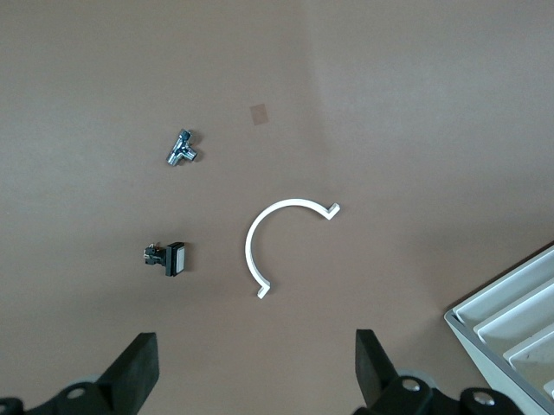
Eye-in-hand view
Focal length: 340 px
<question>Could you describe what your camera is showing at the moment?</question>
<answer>I'm looking down at a plain tan-brown surface with a few small items spread out on it. There is a white C-shaped piece near the middle, a shiny metal T-shaped fitting and a small dark part with a pale face to the left. My two black gripper fingers show at the bottom, and part of a white ridged or divided object is at the right edge.</answer>
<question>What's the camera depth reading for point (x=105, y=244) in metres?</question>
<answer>0.555</answer>
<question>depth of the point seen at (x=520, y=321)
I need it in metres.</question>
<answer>0.494</answer>
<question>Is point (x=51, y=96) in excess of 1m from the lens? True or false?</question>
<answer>False</answer>
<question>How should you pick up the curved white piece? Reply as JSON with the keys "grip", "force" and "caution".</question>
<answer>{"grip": "close the jaws across the thin band, near the middle of the curve", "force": "gentle to moderate", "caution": "avoid pressing down on it or bending its open ends"}</answer>
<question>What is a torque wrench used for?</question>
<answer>It tightens a bolt or nut to a specific, controlled torque.</answer>
